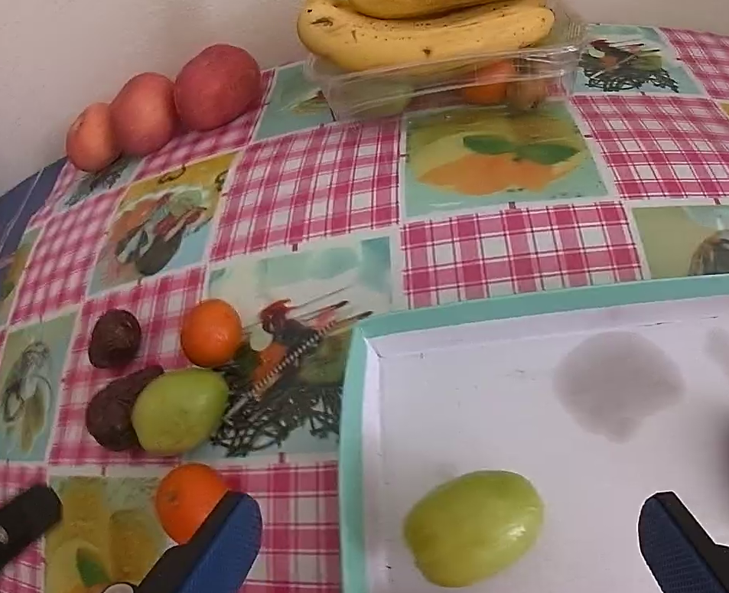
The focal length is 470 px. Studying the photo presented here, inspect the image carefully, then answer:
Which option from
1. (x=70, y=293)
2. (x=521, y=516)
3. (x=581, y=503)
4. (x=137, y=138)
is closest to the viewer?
(x=521, y=516)

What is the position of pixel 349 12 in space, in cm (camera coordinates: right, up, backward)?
(-1.8, 18.7, -26.8)

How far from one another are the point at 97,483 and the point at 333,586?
153mm

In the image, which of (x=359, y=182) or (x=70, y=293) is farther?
(x=70, y=293)

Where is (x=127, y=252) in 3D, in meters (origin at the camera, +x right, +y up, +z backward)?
(-0.173, 0.036, -0.310)

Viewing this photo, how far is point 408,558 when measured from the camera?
0.524 ft

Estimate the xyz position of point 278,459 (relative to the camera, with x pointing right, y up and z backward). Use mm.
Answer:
(-40, -71, -200)

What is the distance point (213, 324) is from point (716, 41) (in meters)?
0.466

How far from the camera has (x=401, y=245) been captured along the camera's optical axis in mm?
240

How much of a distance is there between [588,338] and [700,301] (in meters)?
0.056

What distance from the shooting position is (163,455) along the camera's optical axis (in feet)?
0.718

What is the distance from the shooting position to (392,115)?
303 millimetres

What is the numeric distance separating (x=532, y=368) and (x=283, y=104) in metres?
0.299

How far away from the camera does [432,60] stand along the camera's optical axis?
0.785 feet

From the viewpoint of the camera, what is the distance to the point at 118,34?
1.220 ft

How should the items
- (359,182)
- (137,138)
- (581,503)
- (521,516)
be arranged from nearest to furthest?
(521,516) < (581,503) < (359,182) < (137,138)

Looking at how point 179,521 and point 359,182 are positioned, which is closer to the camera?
point 179,521

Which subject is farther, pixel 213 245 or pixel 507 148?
pixel 213 245

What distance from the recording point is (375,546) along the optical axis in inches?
6.37

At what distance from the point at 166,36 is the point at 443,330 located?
0.404 meters

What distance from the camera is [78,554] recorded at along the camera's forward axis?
20.1cm

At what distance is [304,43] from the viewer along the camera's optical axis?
26.6 centimetres

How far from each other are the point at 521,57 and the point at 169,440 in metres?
0.267
